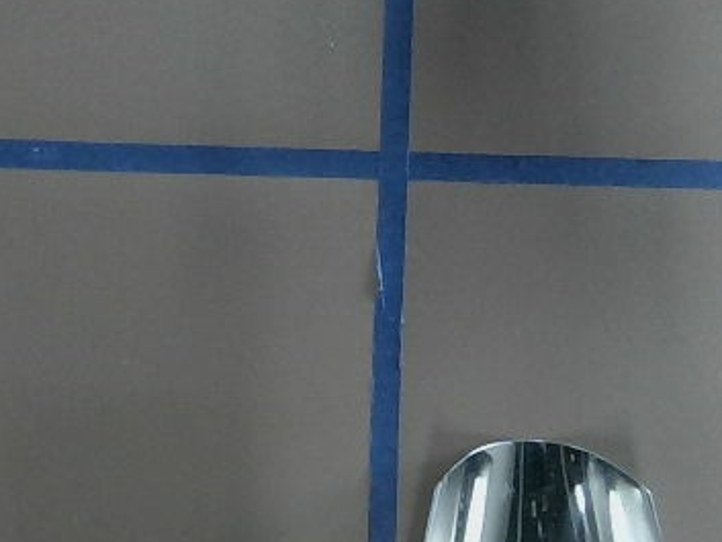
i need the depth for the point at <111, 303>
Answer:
about 33.0 centimeters
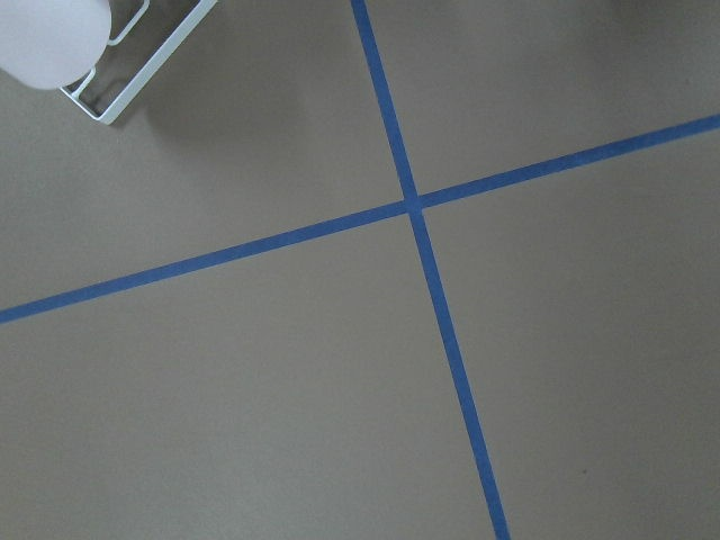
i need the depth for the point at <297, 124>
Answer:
about 38.3 centimeters
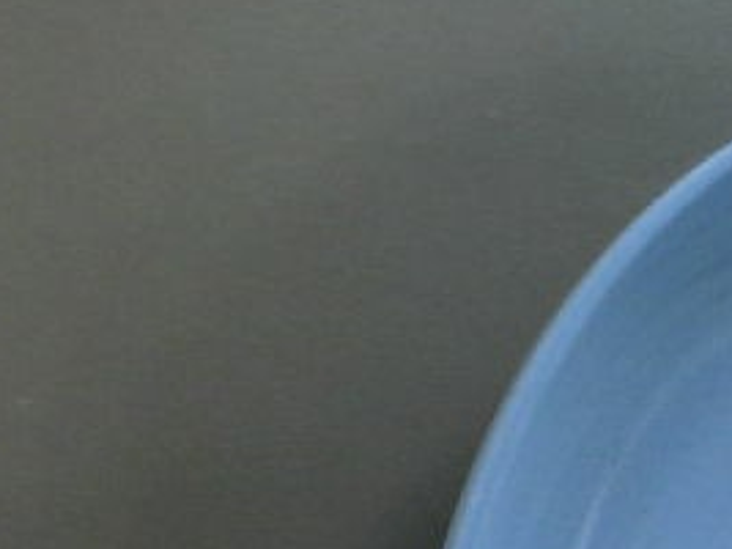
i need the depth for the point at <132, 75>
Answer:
about 19.0 centimeters
